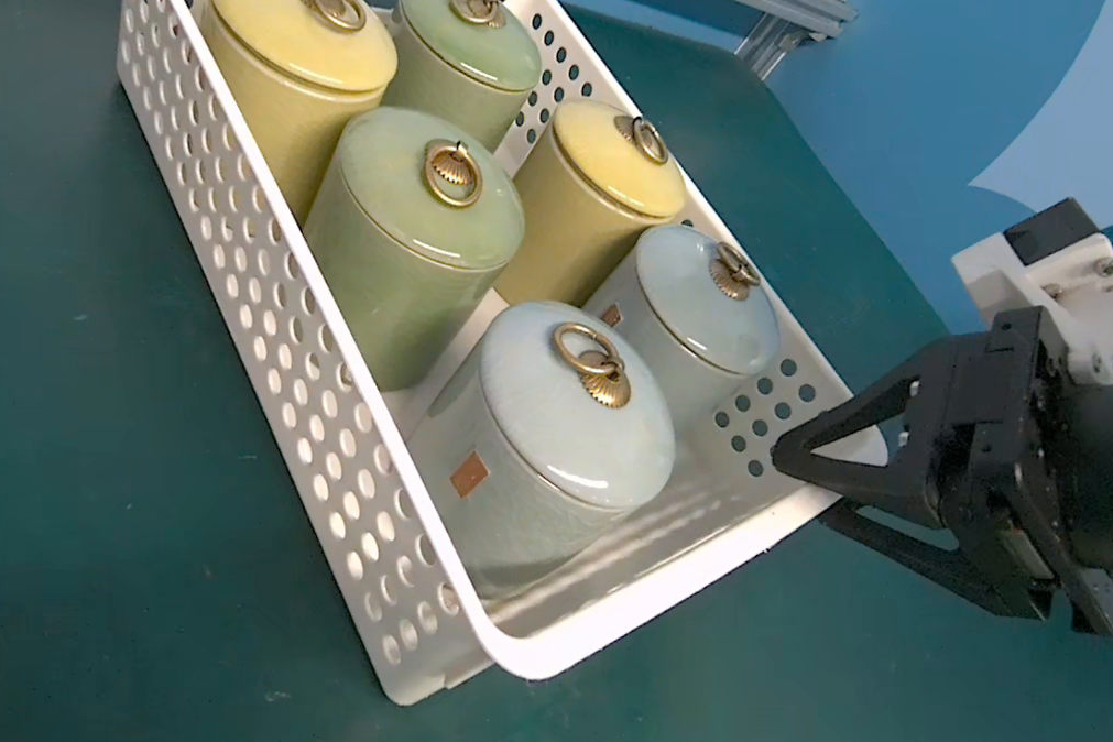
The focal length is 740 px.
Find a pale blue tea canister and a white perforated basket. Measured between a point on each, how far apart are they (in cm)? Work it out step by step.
Pale blue tea canister: pixel (700, 322), depth ≈ 30.3 cm
White perforated basket: pixel (279, 334), depth ≈ 26.0 cm
Difference in the image plane ≈ 16.2 cm
Depth difference = 30.3 - 26.0 = 4.3 cm
Distance = √(difference in the image plane² + depth difference²) = √(16.2² + 4.3²) = 16.8 cm
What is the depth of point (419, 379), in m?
0.322
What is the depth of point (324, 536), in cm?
26.1
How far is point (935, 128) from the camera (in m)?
0.692
